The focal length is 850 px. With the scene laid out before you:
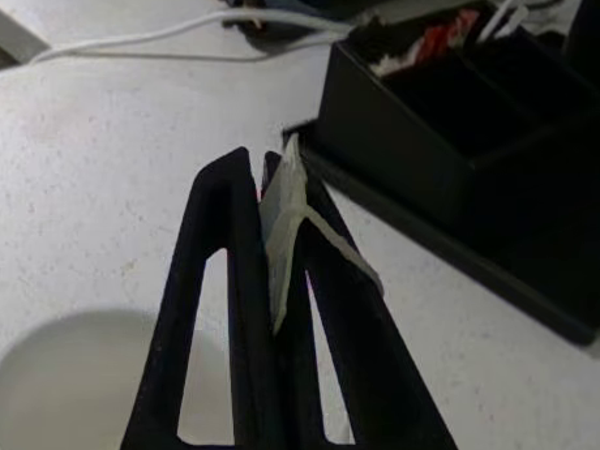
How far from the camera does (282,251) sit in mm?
109

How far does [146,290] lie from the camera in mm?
465

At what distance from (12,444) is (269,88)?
44.0 cm

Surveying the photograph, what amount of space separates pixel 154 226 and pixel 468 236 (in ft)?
0.615

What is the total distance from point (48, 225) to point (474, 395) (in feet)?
0.846

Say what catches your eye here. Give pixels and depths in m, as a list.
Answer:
- pale tea bag tag (286, 222): 0.109 m

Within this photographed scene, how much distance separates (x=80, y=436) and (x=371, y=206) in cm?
27.9

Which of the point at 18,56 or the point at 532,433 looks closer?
the point at 532,433

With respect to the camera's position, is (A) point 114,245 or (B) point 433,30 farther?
(B) point 433,30

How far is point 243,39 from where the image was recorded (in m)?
0.743

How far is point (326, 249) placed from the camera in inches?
4.30

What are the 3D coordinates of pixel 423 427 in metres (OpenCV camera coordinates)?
(0.012, 0.020, 0.088)

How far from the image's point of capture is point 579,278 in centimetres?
52.7

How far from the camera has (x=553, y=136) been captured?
55.0 cm

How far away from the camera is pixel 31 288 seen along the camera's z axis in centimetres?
45.2

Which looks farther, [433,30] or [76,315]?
[433,30]

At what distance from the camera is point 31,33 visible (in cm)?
71.0

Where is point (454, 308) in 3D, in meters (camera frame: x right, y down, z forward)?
(0.085, 0.047, 0.498)
